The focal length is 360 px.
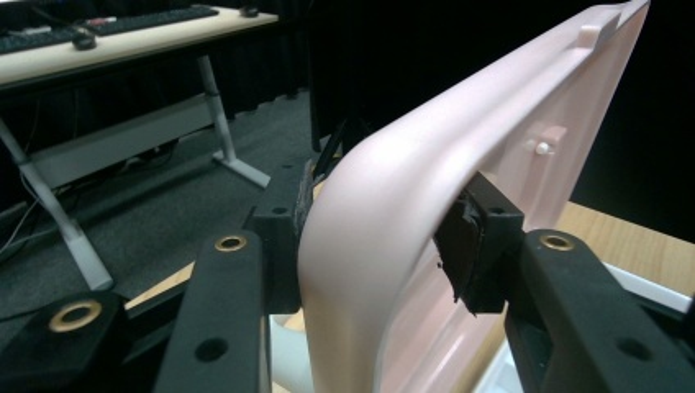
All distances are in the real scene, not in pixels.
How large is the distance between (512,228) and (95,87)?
2.04 m

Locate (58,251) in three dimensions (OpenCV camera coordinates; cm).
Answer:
(-119.9, 22.6, 146.1)

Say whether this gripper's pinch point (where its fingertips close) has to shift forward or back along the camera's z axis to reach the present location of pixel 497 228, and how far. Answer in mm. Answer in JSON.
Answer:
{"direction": "back", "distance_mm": 26}

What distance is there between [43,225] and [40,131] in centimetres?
42.0

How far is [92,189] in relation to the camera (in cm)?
181.6

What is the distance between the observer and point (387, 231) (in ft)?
0.25

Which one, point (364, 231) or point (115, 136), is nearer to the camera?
point (364, 231)

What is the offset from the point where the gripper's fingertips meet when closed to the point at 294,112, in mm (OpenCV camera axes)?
(-378, -587, 2377)

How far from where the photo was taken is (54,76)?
2.810ft

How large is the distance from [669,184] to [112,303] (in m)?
0.96

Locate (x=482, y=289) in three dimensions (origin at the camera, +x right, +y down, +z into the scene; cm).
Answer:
(3.4, 2.3, 8.8)

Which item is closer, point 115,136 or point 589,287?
point 589,287

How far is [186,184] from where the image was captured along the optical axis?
5.947 feet

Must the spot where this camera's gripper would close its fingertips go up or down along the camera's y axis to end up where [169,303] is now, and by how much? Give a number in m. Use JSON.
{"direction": "down", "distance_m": 0.027}

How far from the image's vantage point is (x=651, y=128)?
0.70 metres

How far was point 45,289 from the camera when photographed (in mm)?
1309

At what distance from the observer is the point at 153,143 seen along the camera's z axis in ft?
5.26

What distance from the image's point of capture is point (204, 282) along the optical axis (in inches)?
2.60

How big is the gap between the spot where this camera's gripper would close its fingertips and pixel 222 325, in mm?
62

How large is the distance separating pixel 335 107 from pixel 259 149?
710 millimetres

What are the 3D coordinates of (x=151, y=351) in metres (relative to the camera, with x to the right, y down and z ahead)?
(-0.037, 0.029, 0.067)

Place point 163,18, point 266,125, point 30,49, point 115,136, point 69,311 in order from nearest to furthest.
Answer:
point 69,311
point 30,49
point 163,18
point 115,136
point 266,125

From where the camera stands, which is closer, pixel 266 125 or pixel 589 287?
pixel 589 287

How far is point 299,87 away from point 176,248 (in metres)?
1.69

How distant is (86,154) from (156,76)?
62.2cm

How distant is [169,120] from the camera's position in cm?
161.6

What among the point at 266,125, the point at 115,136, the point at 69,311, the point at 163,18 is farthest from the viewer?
the point at 266,125
